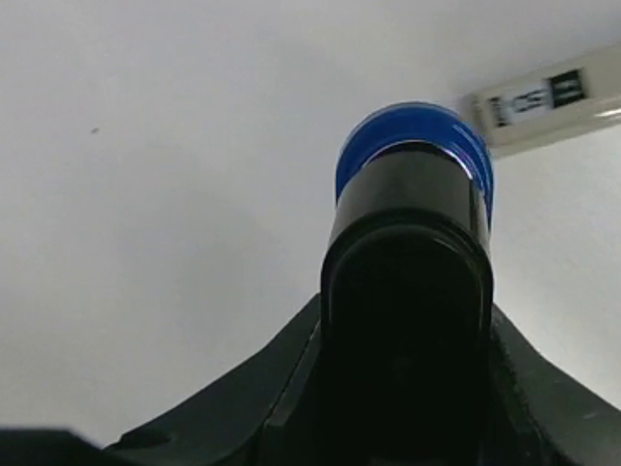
how far away is pixel (243, 163) from the camera in this shot
316 mm
Say the depth of pixel (584, 272).
299 mm
Figure out whether pixel (207, 413) or pixel (91, 122) is nearer the camera.
Pixel (207, 413)
Depth reading at pixel (555, 250)?
300 mm
